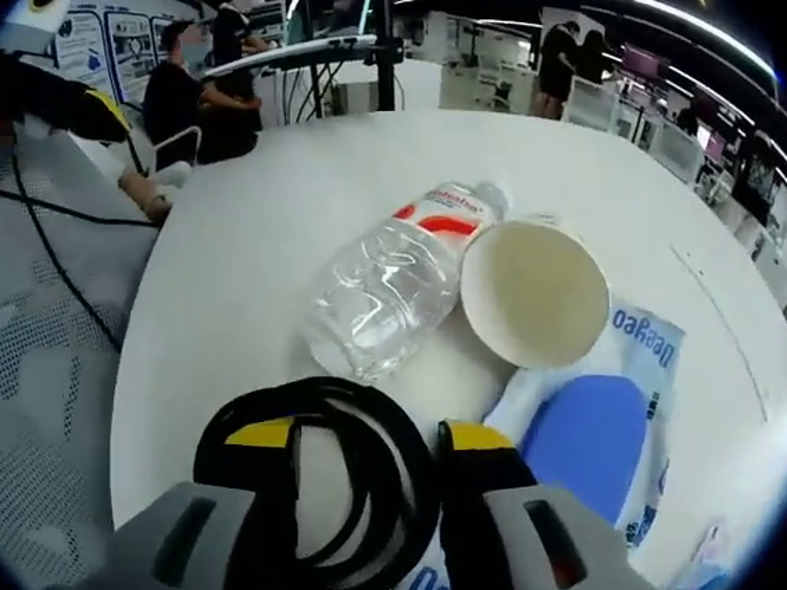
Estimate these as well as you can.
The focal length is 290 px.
What's the actual width across the bottle near (387, 288) (millimeters)?
Answer:
It's about 54 millimetres across.
How far apart, point to point, are the paper cup near (536, 296) and the bottle near (387, 288) (millimeters)?
Answer:
About 66 millimetres.
